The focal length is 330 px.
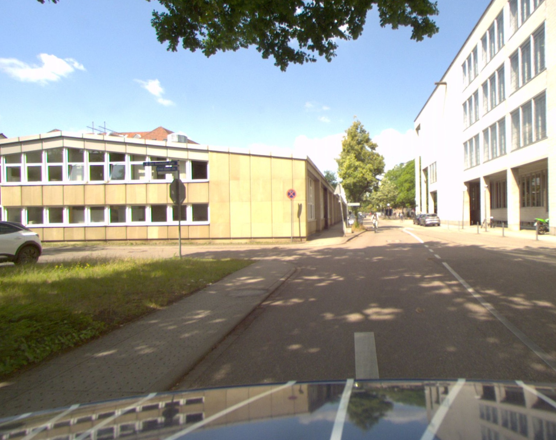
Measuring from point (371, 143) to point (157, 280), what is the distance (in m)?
28.3

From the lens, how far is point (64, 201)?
22595 mm

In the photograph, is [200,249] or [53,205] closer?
[200,249]

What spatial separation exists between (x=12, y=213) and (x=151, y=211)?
866 cm

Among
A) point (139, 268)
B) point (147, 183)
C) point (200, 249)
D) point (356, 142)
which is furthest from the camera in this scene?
point (356, 142)

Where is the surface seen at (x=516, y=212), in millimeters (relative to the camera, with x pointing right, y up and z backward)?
(17687, 530, -21220)

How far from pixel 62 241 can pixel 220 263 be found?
14448mm

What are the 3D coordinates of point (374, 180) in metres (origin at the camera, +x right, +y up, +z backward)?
(8.79, 3.48, -28.17)

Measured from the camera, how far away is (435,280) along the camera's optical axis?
743 cm

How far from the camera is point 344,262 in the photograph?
1143cm

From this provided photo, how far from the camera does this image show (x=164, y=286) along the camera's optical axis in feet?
26.8

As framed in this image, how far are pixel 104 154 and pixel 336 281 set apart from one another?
73.5 feet

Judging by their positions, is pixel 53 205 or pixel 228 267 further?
pixel 53 205

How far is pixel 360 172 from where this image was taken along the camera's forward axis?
94.5 ft

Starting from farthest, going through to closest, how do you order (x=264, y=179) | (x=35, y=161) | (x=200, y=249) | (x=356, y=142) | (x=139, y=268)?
(x=356, y=142)
(x=35, y=161)
(x=264, y=179)
(x=200, y=249)
(x=139, y=268)

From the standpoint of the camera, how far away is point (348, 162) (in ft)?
90.4

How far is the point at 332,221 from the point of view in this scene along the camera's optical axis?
41574 millimetres

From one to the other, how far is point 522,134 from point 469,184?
12652mm

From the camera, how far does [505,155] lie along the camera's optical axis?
22.1 meters

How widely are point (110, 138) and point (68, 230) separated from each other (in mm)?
5908

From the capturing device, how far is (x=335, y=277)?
28.4 feet

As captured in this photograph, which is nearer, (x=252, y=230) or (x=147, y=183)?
(x=252, y=230)

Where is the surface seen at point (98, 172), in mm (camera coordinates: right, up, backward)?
(-10939, 3063, -24142)
